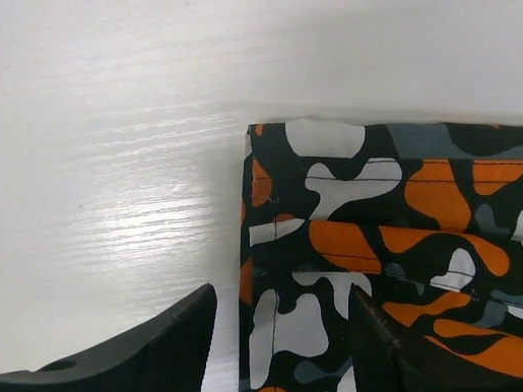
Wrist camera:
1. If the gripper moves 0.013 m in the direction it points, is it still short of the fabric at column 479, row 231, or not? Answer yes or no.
yes
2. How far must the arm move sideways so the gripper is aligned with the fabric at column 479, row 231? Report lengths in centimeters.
Approximately 8.1 cm right.
